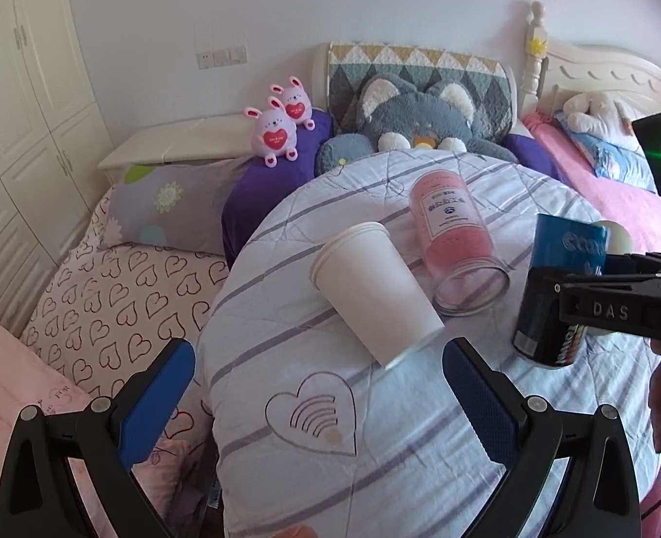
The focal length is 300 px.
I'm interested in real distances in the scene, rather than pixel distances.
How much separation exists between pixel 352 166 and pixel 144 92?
1.481 meters

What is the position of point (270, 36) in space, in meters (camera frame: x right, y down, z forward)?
(-0.234, -0.937, 0.932)

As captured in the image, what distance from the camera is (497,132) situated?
0.844 m

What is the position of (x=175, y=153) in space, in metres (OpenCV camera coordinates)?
(-0.625, -0.465, 1.037)

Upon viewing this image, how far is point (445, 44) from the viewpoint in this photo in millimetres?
843

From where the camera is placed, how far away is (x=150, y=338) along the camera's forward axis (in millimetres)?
703

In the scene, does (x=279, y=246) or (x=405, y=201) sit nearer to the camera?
(x=279, y=246)

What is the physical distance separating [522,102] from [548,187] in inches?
34.16

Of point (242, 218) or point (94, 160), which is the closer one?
point (242, 218)

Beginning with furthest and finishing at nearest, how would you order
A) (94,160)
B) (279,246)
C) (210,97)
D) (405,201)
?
(94,160), (210,97), (405,201), (279,246)

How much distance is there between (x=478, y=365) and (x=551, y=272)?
12.6cm

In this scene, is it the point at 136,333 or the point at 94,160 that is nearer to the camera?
the point at 136,333

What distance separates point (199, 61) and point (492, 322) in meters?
1.462

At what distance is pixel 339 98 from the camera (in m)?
0.905

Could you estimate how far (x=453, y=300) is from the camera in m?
0.252

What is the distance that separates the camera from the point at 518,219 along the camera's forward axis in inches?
12.60

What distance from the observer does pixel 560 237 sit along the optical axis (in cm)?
16.4

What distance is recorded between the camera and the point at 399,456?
0.559 feet

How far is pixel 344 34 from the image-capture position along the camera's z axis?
89.6 centimetres

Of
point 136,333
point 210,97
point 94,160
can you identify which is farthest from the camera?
point 94,160

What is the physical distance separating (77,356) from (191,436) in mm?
480

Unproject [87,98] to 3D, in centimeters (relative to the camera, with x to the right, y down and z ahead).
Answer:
(-142.2, -99.0, 110.7)

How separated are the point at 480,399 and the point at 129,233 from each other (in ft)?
3.769
